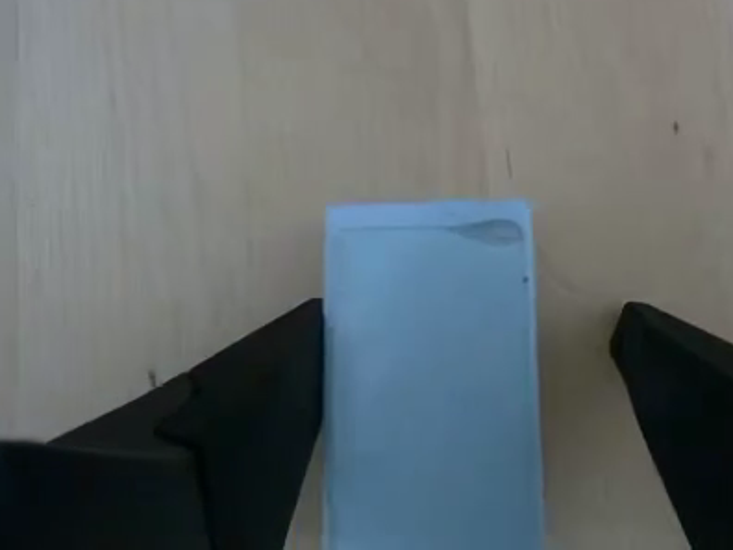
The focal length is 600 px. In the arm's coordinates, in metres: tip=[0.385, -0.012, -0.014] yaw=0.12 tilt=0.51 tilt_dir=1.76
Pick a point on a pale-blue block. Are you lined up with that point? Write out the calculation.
Pale-blue block: at (430, 375)
Where the gripper would land: (475, 327)
Error right in the image ≈ -0.007 m
Error up in the image ≈ -0.006 m
Image right, in the arm's axes = (cos(yaw), sin(yaw)) = (cos(0.12), sin(0.12)) = (0.993, 0.120)
Image up, in the arm's axes = (-sin(yaw), cos(yaw)) = (-0.120, 0.993)
Move = error right × image right + error up × image up = -0.007 × (0.993, 0.120) + (-0.006) × (-0.120, 0.993) = (-0.006, -0.007) m
New position = tip + move = (0.385, -0.012) + (-0.006, -0.007) = (0.379, -0.019) m
Length of the move = √((-0.006)² + (-0.007)²) = 0.009 m
Lined up (within 0.02 m)? 0.009 < 0.02, so yes
